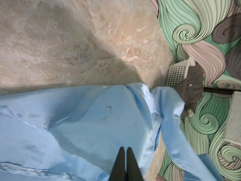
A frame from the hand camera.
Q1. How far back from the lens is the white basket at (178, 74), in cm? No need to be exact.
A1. About 50 centimeters from the camera.

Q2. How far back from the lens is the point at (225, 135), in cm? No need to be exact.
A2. About 53 centimeters from the camera.

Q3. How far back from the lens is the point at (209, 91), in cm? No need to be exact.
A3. About 72 centimeters from the camera.

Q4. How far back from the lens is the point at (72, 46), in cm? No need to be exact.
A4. About 22 centimeters from the camera.

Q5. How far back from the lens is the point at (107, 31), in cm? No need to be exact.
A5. About 28 centimeters from the camera.

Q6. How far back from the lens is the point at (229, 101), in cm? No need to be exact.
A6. About 64 centimeters from the camera.

